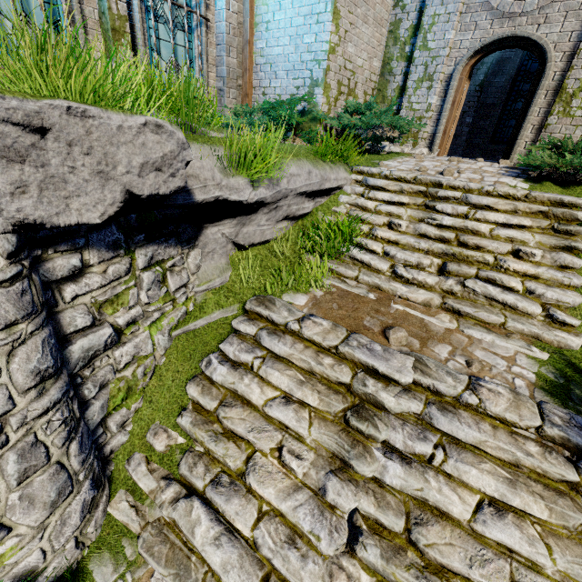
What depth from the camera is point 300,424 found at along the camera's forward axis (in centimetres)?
347

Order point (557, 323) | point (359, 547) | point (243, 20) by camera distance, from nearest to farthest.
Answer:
point (359, 547) < point (557, 323) < point (243, 20)

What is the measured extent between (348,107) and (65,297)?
8.51m

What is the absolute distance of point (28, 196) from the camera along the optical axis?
2336 millimetres

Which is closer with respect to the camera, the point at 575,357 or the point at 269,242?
the point at 575,357

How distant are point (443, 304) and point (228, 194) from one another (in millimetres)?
3765

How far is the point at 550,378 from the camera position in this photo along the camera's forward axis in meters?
3.69

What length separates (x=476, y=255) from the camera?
4957 mm

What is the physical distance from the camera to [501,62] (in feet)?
37.9

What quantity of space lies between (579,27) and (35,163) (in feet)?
35.4

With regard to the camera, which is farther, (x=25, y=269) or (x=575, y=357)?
(x=575, y=357)

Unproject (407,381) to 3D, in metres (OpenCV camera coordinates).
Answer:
(1.40, 1.08, 3.48)

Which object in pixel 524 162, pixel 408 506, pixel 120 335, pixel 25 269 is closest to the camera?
pixel 25 269

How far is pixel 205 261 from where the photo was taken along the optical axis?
5012 mm

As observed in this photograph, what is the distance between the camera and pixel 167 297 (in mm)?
4340

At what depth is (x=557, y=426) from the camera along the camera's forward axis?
9.99 ft

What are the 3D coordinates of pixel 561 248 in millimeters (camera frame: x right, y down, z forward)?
(4565, -714, 4910)

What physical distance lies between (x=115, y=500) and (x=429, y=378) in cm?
398

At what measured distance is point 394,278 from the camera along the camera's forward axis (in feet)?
17.1

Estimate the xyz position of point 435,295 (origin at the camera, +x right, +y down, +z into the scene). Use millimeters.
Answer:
(2335, 66, 4715)

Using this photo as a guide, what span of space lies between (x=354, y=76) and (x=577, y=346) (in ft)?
28.6

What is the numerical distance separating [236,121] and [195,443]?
7656 millimetres

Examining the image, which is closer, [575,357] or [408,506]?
[408,506]
